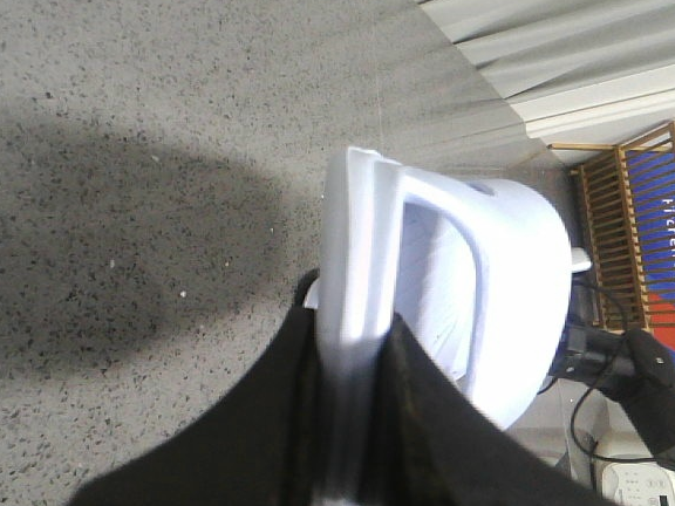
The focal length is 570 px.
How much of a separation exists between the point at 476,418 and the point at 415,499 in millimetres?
18

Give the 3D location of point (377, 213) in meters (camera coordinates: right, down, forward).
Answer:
(0.008, -0.008, 0.110)

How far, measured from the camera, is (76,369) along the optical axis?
25.5cm

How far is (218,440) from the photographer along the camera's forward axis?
0.067 metres

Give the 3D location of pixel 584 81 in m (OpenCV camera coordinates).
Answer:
(0.445, -0.309, 1.018)

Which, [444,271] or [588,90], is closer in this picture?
[444,271]

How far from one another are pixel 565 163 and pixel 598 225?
0.194 meters

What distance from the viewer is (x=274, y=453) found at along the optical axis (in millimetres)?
63

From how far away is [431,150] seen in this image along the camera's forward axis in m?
0.684

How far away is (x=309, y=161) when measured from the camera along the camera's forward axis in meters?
0.440

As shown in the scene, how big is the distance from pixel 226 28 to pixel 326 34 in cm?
14.2

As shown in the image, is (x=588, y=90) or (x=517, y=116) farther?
(x=517, y=116)

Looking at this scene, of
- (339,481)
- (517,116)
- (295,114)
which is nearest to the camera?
(339,481)

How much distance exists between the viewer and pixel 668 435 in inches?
21.81

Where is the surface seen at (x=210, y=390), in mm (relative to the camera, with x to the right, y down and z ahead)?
(-69, 74, 319)

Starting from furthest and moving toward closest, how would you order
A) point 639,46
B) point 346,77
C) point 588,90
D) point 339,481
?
1. point 588,90
2. point 639,46
3. point 346,77
4. point 339,481

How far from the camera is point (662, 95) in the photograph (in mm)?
1106

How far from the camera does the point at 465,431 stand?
7.2 cm

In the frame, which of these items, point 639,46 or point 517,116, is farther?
point 517,116

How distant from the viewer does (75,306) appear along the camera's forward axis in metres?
0.257

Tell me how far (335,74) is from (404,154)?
0.143 meters

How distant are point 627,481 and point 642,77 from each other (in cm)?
82.3
